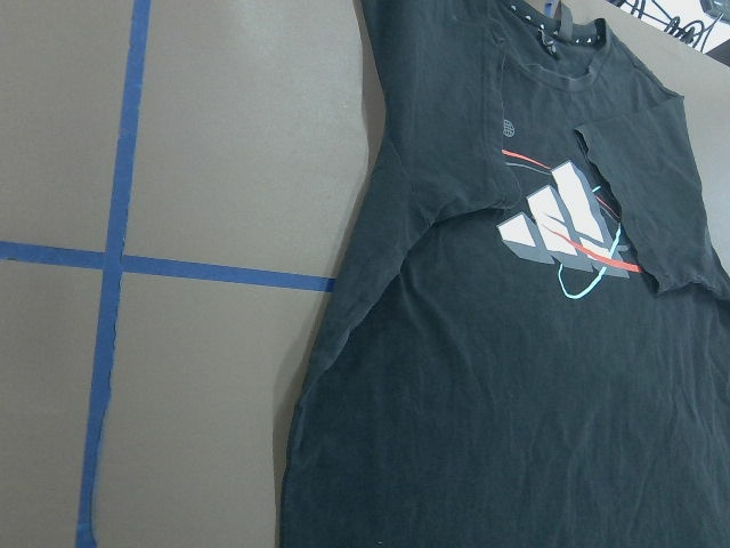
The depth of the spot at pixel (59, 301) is 280 mm.
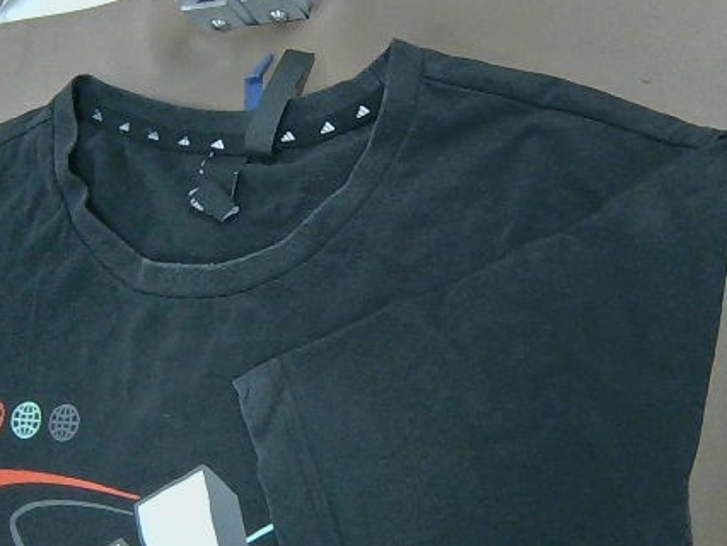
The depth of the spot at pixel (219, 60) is 408 mm.
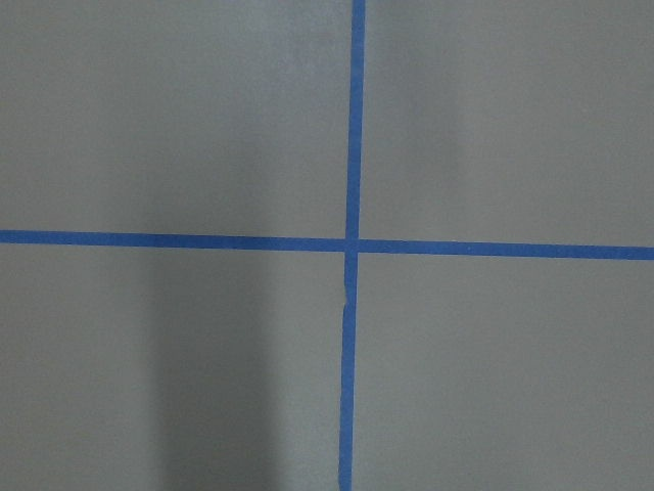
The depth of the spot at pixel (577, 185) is 358 mm.
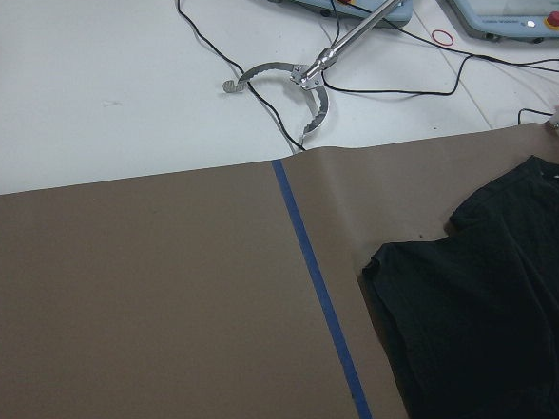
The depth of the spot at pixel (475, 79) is 765 mm.
